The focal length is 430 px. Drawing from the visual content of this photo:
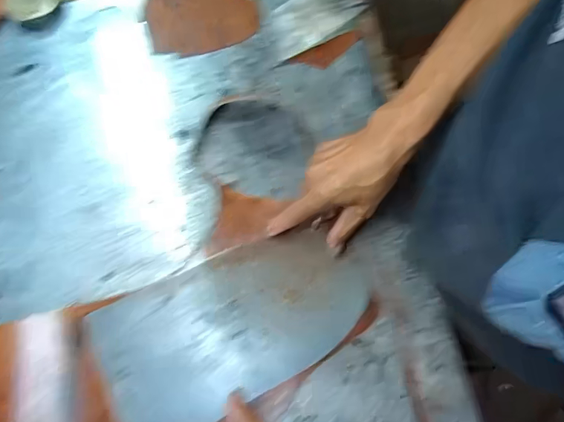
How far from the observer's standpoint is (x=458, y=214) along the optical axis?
37.3 centimetres

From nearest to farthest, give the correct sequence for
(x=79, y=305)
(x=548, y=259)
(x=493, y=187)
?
(x=548, y=259) → (x=493, y=187) → (x=79, y=305)

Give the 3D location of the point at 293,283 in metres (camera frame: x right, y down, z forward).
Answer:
(0.012, 0.078, 0.464)

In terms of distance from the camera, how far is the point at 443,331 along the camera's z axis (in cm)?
45.1

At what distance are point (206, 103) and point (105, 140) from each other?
13.4 cm

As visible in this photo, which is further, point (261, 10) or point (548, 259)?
point (261, 10)

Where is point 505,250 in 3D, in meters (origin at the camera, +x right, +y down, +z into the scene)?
(0.158, 0.028, 0.311)

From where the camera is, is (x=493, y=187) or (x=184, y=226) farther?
(x=184, y=226)

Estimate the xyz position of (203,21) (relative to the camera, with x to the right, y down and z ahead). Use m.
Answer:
(-0.105, -0.252, 0.556)

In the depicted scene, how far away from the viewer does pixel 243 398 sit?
1.414ft

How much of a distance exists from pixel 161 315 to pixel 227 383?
0.101 m

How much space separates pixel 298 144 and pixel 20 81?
375 mm

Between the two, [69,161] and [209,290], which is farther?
[69,161]

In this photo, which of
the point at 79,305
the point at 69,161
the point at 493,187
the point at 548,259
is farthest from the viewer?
the point at 69,161

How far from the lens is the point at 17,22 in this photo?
55.2 centimetres

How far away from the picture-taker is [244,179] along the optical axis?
1.645 ft

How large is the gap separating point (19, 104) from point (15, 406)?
1.178 feet

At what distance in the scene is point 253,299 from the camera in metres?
0.459

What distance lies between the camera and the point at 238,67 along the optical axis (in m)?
0.544

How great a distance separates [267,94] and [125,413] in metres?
0.390

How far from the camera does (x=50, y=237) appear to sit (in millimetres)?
479

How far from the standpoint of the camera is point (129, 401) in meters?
0.432

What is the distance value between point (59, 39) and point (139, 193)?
251mm
